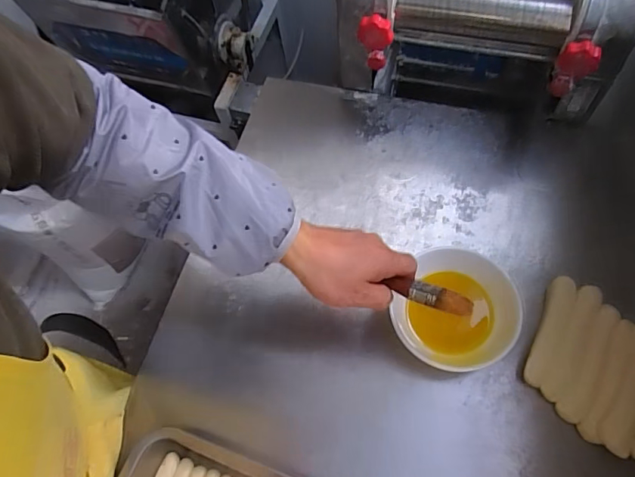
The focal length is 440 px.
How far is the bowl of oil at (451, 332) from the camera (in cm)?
52.8
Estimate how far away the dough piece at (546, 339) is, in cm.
53.3
